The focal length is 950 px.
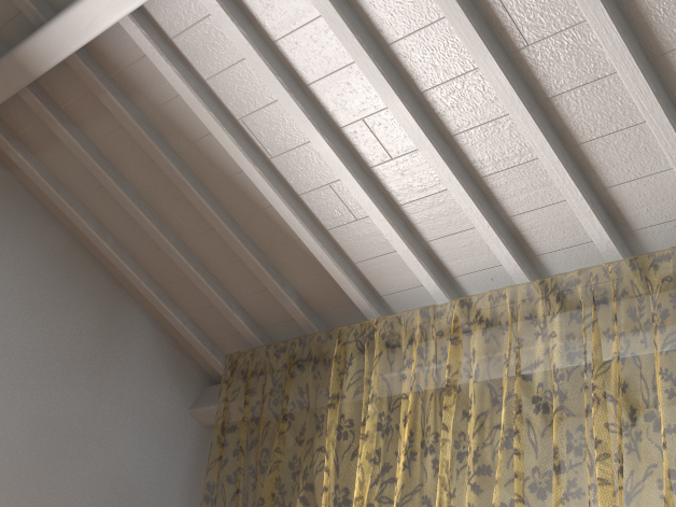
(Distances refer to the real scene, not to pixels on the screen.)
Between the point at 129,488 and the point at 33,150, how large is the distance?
1786mm

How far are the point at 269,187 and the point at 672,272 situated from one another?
8012 millimetres

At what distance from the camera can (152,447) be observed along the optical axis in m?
5.20

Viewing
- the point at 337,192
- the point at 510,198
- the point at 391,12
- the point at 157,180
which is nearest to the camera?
the point at 391,12

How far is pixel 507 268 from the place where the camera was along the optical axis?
3779 millimetres

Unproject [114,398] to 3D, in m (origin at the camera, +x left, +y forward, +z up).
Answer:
(1.17, 5.12, -0.77)

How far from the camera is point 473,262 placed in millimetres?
3940

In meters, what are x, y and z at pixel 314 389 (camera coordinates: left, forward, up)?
(0.35, 14.71, -2.09)

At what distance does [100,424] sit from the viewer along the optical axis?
198 inches

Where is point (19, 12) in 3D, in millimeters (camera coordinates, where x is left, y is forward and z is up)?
(1320, 4162, 1003)

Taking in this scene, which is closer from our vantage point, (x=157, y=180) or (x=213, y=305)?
(x=157, y=180)

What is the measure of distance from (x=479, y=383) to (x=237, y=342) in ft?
27.1

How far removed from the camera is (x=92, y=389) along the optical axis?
5.04 m

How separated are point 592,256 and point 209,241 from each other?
191 cm

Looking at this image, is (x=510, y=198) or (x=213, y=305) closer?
(x=510, y=198)

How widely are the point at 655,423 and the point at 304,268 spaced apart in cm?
817

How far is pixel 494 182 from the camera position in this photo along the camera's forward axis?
360cm

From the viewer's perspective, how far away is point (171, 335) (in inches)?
214

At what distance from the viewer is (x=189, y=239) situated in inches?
186

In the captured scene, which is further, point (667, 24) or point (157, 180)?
point (157, 180)

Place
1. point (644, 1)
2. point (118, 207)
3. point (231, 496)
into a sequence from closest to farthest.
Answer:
point (644, 1) < point (118, 207) < point (231, 496)

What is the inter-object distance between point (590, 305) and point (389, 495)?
411 centimetres

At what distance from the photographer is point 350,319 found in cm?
459
